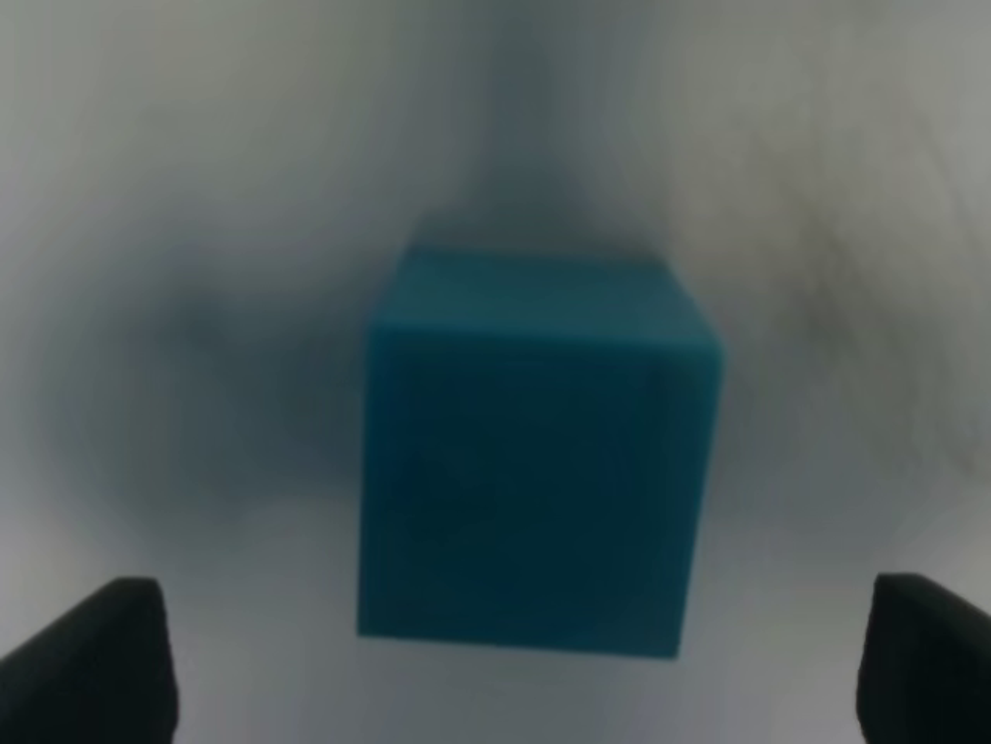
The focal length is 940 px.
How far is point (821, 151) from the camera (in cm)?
14.2
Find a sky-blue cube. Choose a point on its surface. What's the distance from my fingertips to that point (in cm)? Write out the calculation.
Where the fingertips would meet: at (529, 607), depth ≈ 12.4 cm
Sky-blue cube: at (534, 448), depth ≈ 11.0 cm
Ahead = object depth - fingertip depth = 11.0 - 12.4 = -1.4 cm
Right of the fingertips ≈ 0.0 cm
Down from the fingertips ≈ -2.2 cm
Straight-line distance = √(ahead² + right² + down²) = √((-1.4)² + 0.0² + (-2.2)²) = 2.6 cm
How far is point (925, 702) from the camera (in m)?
0.108
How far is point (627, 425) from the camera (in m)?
0.109
